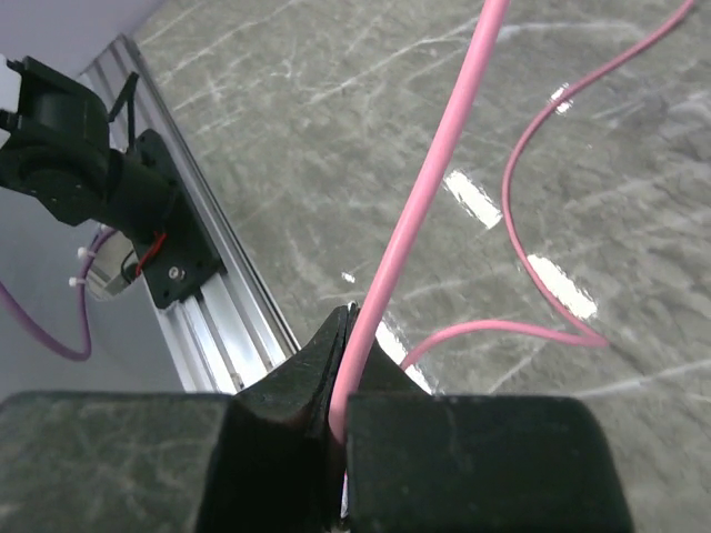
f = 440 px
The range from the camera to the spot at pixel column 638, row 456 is 217 mm.
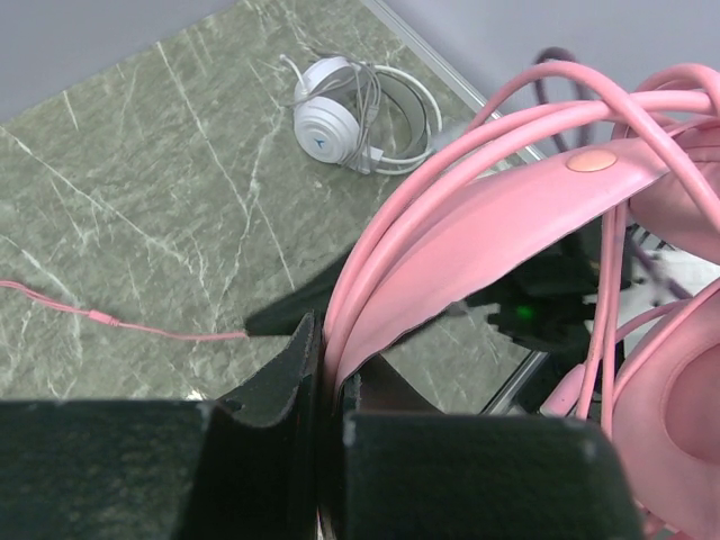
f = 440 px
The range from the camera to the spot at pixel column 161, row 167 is 595 mm.
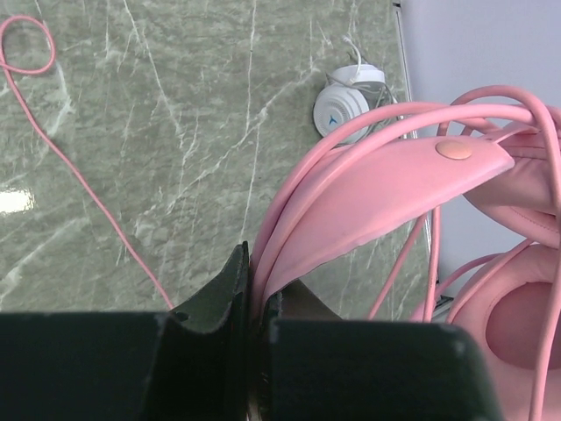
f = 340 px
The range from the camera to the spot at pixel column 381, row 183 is 95 mm.
